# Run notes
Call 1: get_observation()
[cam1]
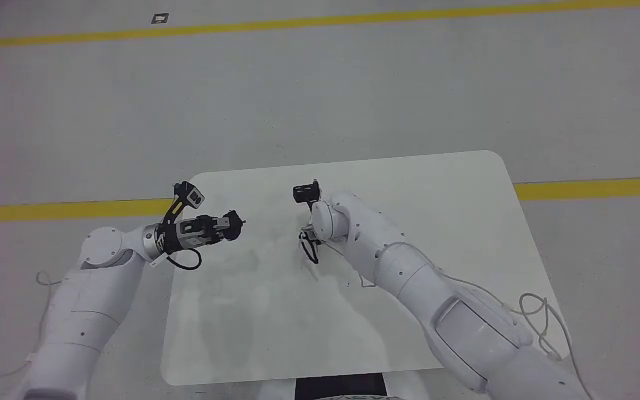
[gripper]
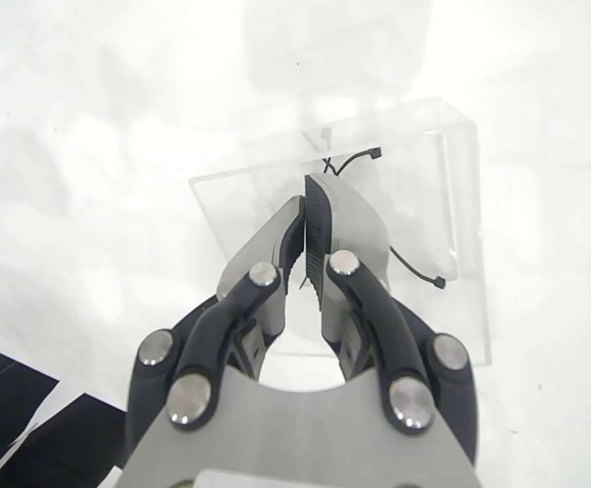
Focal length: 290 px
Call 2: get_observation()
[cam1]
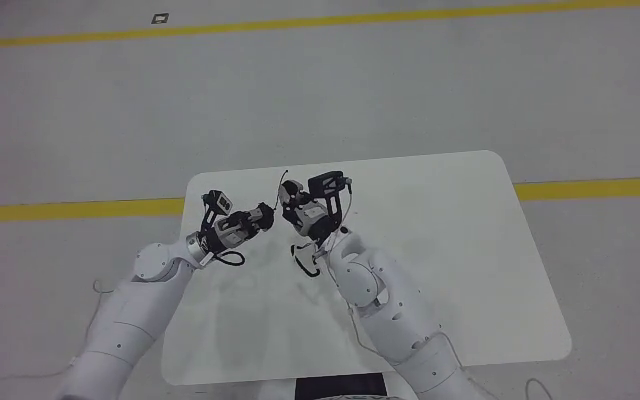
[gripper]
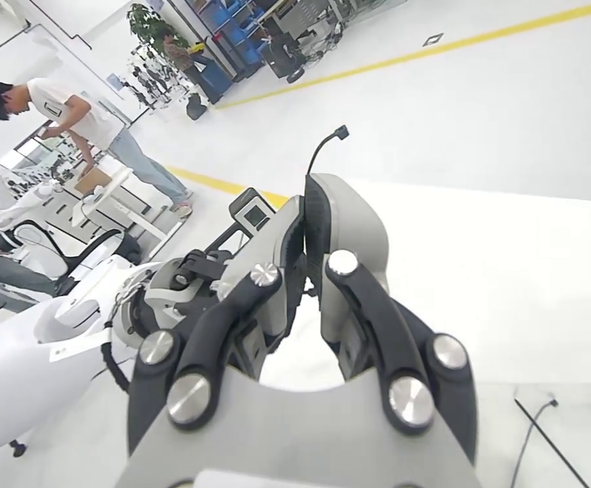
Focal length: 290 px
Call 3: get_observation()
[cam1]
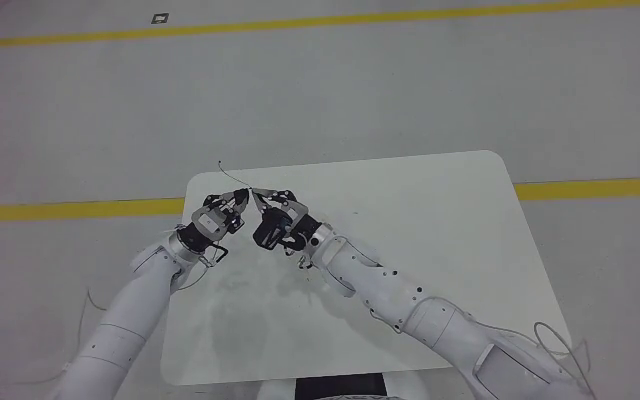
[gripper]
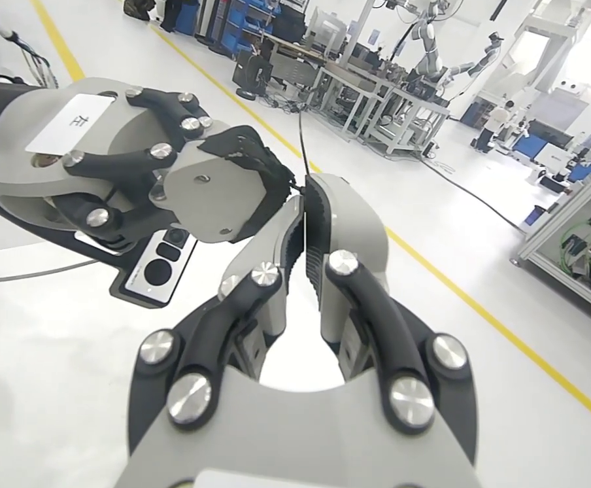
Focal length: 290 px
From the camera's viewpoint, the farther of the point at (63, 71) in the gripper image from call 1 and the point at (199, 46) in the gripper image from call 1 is the point at (63, 71) in the gripper image from call 1.
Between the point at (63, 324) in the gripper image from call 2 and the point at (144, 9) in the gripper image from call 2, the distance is 589.8 cm.
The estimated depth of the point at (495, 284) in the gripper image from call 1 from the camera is 14.0 cm.
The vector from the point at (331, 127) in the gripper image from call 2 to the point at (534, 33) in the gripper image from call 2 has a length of 132.7 cm.
